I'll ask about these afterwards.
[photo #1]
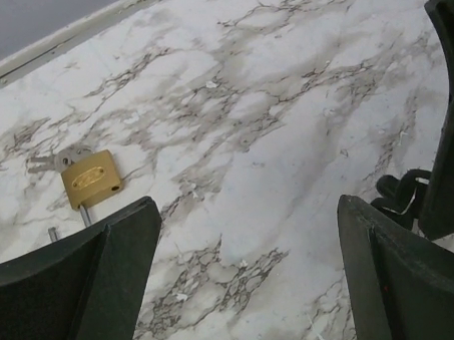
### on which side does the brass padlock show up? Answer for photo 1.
left

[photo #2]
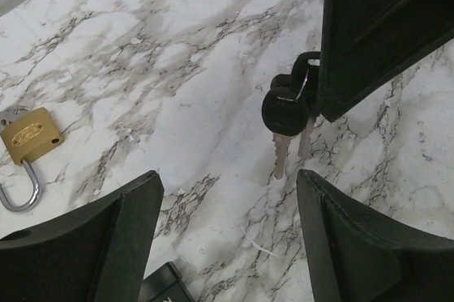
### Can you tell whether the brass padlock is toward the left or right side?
left

